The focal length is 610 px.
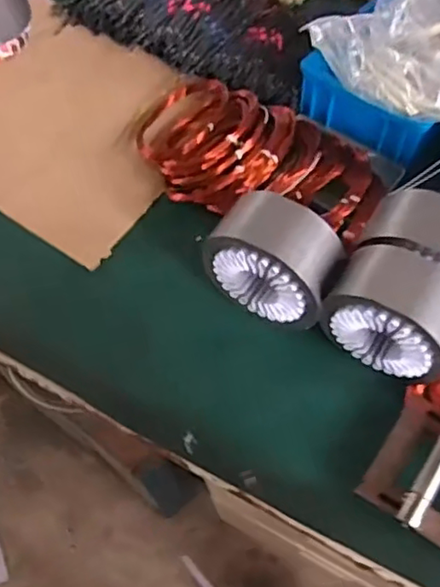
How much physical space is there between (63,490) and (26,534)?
0.124 meters

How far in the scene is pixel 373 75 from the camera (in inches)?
31.61

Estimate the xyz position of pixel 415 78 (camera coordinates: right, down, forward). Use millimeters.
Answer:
(246, -269, 769)

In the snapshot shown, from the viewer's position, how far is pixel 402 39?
79.4 cm

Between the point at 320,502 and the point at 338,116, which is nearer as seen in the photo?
the point at 320,502

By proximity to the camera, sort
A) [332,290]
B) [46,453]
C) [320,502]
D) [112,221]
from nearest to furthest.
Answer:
1. [332,290]
2. [320,502]
3. [112,221]
4. [46,453]

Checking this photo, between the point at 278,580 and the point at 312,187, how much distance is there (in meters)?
0.907

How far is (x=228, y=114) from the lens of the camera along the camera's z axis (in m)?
0.888

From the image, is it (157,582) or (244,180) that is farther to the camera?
(157,582)

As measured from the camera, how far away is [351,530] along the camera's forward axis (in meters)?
0.730

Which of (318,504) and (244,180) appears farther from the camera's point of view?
(244,180)

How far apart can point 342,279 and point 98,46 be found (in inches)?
24.04

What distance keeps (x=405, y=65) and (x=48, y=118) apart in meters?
0.519

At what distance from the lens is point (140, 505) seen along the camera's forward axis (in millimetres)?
1410

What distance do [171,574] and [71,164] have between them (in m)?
0.922

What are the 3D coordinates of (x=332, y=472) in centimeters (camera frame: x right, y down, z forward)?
(14.1, 22.5, 74.5)

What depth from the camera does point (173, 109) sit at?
91.0cm

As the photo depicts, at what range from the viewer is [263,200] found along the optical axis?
68.2 centimetres

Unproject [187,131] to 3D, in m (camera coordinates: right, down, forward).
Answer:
(-0.045, -0.228, 0.891)

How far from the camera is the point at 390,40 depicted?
798 millimetres

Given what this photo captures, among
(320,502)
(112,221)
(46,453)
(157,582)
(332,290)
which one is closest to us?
(332,290)

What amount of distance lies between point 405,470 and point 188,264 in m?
0.384

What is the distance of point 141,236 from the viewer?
2.758ft
